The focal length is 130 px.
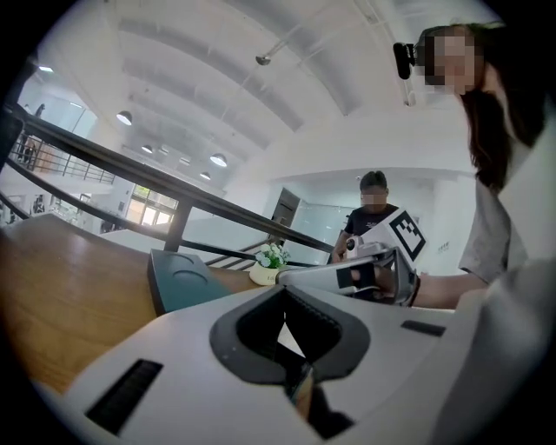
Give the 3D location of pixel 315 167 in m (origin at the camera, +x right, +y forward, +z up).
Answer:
(0.634, 2.210, 0.998)

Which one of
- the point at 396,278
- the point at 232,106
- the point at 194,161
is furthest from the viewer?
the point at 194,161

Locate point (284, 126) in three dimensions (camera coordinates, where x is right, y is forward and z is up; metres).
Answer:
(0.109, 2.997, 2.534)

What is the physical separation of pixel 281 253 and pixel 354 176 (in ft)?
6.340

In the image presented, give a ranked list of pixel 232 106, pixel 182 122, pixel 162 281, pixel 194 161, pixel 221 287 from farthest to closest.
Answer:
pixel 194 161 > pixel 182 122 > pixel 232 106 > pixel 221 287 > pixel 162 281

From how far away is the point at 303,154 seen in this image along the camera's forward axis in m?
2.539

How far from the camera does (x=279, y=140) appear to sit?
136.80 inches

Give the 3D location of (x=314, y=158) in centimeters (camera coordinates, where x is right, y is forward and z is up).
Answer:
(64.7, 227.8, 120.6)

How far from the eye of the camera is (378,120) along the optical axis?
1481 millimetres

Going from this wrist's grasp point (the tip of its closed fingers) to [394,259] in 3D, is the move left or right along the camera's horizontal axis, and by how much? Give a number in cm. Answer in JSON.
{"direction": "right", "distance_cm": 11.2}

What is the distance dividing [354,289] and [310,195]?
422.6cm

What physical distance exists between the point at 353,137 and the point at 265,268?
2380 millimetres

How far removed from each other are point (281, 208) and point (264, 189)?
1007 millimetres

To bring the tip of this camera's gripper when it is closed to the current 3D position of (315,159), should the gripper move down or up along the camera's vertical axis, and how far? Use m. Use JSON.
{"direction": "up", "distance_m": 1.229}

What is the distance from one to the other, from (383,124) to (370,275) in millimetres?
2497

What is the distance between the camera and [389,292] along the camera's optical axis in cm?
10.7

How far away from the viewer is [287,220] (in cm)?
462.5

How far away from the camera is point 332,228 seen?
3690 mm

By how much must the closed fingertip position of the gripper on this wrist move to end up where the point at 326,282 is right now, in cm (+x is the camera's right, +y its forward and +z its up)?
(3.6, 0.6, -0.4)

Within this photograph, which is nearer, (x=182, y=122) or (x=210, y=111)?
(x=210, y=111)

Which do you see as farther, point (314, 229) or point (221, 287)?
point (314, 229)

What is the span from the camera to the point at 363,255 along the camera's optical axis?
0.140 meters

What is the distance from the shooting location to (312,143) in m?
2.432

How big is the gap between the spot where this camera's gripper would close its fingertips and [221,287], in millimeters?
237

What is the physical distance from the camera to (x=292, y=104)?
7.825 feet

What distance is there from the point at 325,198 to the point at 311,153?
1.917 m

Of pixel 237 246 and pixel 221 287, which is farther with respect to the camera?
pixel 237 246
